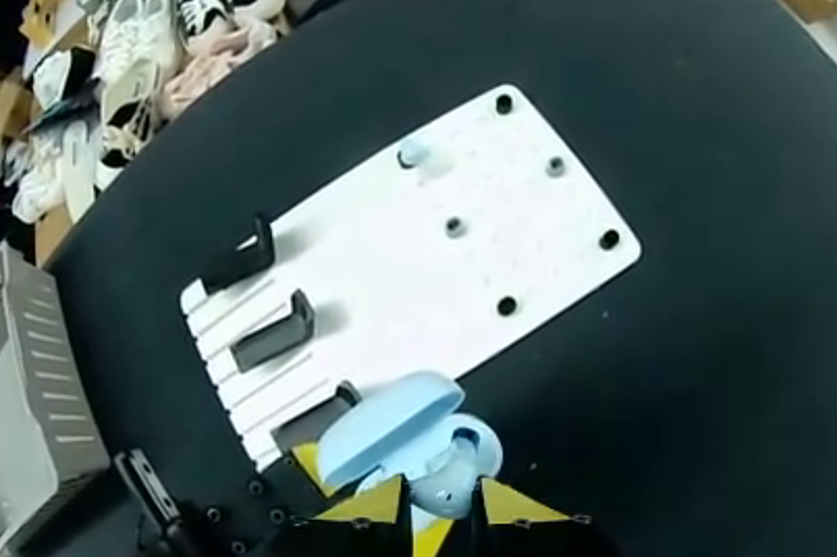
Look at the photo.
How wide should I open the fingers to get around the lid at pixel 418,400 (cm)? 1.7 centimeters.
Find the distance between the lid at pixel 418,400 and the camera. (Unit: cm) 11.4 centimeters.
